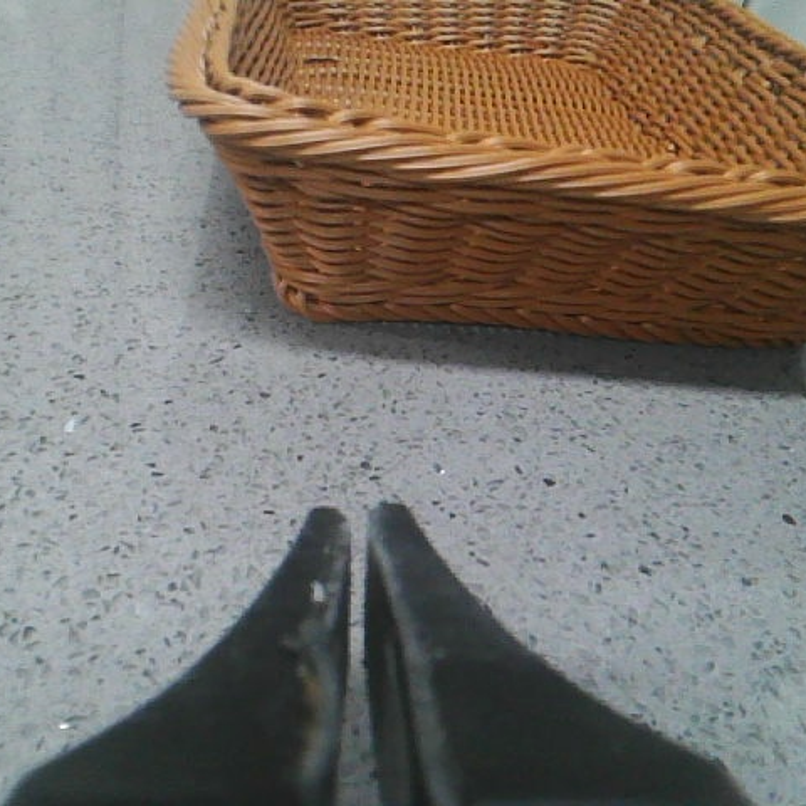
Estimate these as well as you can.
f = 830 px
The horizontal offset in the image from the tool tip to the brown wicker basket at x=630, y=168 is 2.5 in right.
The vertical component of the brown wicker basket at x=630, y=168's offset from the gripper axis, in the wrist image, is 1.9 in up.
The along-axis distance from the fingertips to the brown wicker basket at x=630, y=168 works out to 3.8 in.
